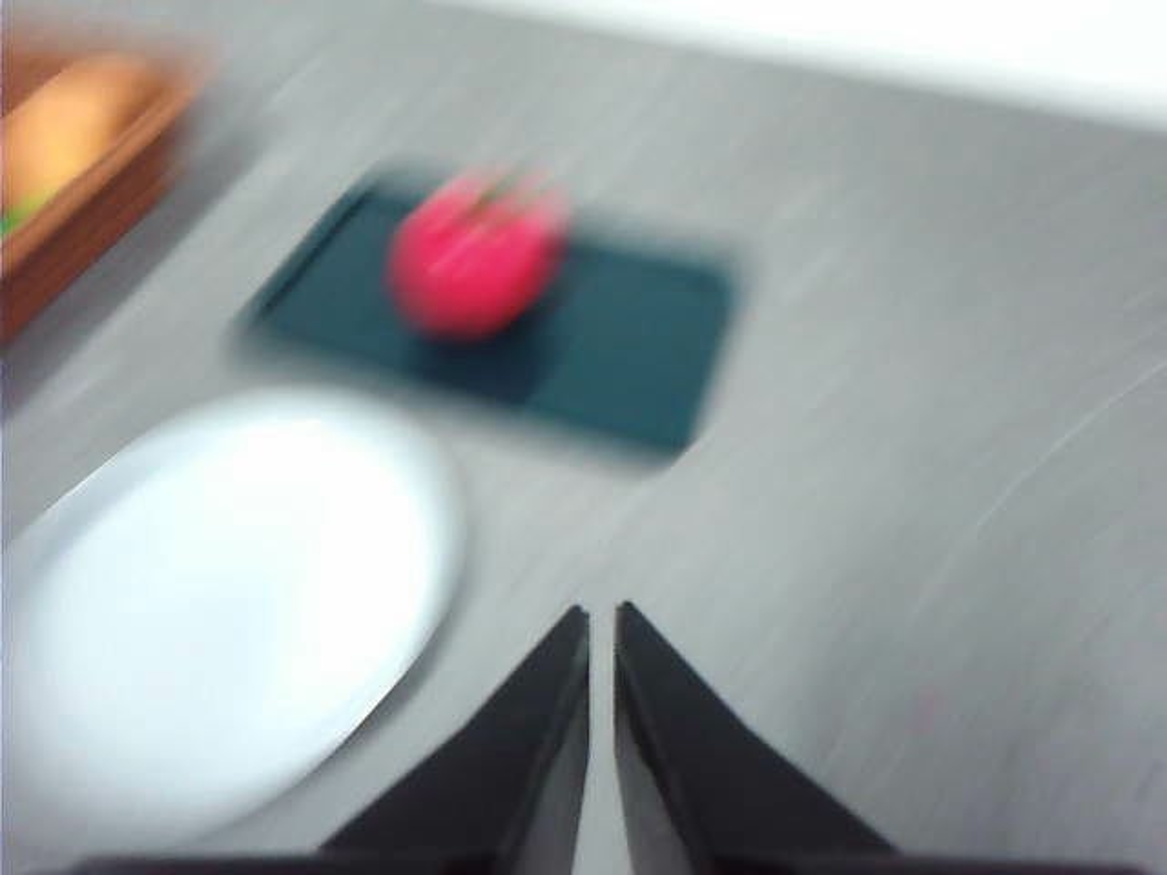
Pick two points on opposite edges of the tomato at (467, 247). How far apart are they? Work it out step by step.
Physical size ≈ 7.7 cm
Endpoints: (422, 202), (527, 307)
Size in pixels = √((527 - 422)² + (307 - 202)²) = 148 px
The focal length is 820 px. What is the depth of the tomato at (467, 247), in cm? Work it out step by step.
Depth = focal length × physical size / size in pixels = 820 × 7.7 / 148 = 42.7 cm
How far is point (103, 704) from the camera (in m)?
0.333
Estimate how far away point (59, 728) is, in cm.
32.5
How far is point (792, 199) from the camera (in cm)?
57.3
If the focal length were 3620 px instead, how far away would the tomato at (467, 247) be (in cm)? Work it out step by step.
Depth = focal length × physical size / size in pixels = 3620 × 7.7 / 148 = 188.3 cm
